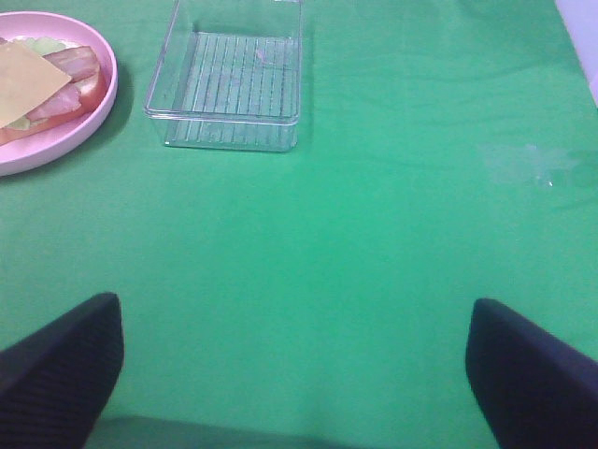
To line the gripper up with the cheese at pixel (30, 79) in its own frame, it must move 28 mm up.
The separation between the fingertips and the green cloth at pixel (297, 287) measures 242 mm.
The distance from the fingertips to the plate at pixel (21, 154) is 387 mm.
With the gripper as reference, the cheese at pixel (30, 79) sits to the left.
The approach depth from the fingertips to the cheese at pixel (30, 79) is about 345 mm.
